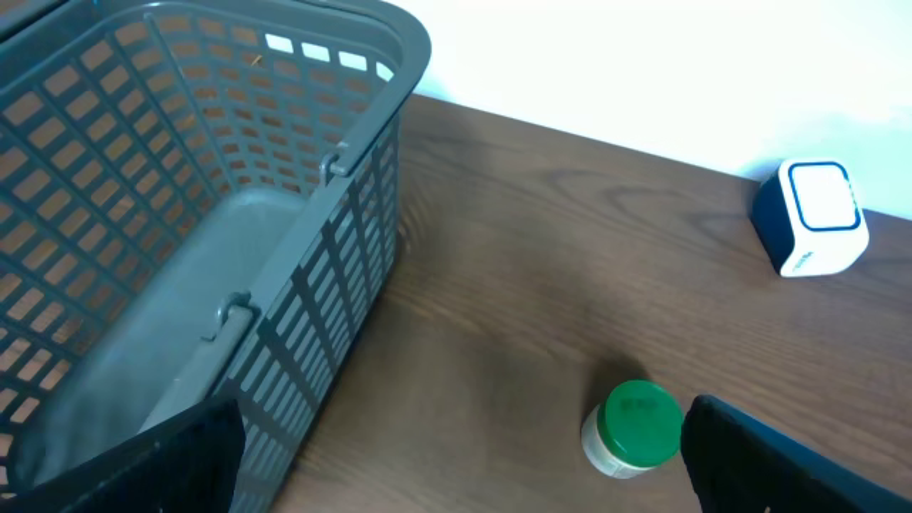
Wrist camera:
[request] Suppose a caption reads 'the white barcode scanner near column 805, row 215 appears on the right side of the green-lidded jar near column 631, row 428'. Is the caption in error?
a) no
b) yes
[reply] a) no
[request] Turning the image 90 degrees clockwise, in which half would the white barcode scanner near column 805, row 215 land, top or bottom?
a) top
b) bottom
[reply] b) bottom
